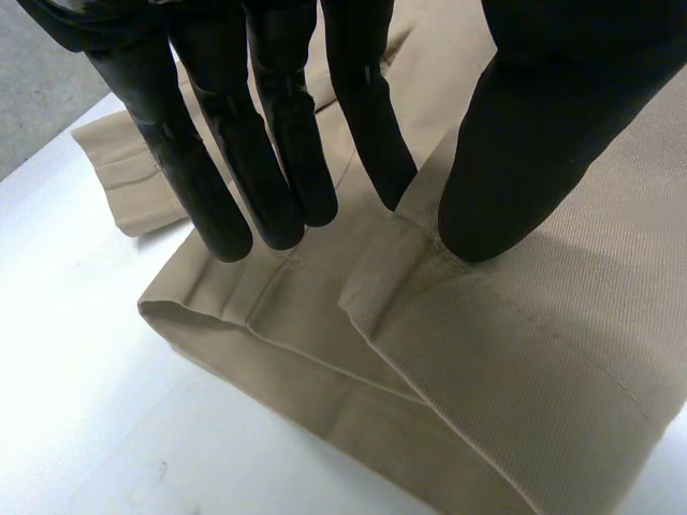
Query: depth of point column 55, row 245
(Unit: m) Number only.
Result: 0.445
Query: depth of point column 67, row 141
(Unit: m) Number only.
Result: 0.534
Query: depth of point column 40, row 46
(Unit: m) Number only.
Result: 0.521
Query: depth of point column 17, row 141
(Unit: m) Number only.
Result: 0.537
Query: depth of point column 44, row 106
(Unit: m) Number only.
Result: 0.543
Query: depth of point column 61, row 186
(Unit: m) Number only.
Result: 0.492
